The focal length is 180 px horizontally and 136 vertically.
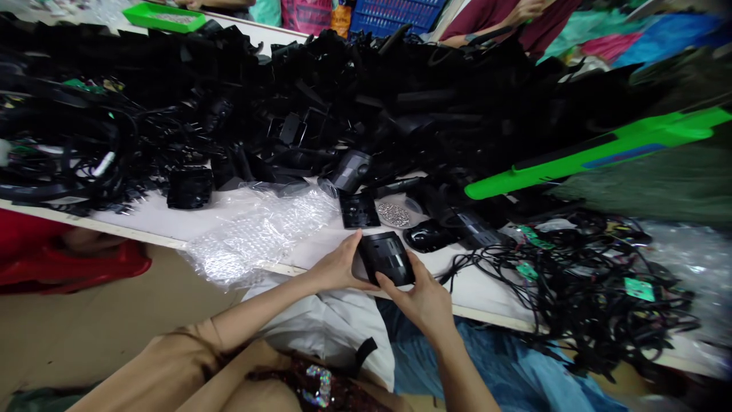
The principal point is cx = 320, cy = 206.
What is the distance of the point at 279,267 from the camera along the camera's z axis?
13.03 inches

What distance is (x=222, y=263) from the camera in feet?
1.01

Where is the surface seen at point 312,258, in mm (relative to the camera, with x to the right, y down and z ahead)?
(-16, 136, 354)

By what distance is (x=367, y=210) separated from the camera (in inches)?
15.29

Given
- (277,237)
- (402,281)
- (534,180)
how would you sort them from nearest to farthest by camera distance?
(534,180), (402,281), (277,237)

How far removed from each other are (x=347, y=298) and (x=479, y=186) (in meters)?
0.43

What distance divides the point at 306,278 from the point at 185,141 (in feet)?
1.42

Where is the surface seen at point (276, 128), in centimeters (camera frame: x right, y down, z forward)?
(-9.8, -23.0, 40.0)

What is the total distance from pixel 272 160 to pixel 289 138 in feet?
0.24

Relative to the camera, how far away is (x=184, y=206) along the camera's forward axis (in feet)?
1.14

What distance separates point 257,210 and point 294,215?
76mm

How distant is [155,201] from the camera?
375 mm

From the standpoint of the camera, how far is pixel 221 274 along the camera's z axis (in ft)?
0.99

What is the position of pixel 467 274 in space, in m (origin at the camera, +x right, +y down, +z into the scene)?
(0.319, 0.195, 0.388)

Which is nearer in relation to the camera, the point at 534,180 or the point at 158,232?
the point at 534,180

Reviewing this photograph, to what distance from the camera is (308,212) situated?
0.38 metres

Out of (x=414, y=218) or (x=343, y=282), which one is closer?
(x=343, y=282)

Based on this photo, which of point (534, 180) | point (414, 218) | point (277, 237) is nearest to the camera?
point (534, 180)

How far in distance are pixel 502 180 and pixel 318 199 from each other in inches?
11.45

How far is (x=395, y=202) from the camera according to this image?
1.389ft

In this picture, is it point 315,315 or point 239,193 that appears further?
point 315,315

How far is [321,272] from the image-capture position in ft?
0.97

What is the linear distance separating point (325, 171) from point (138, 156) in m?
0.37
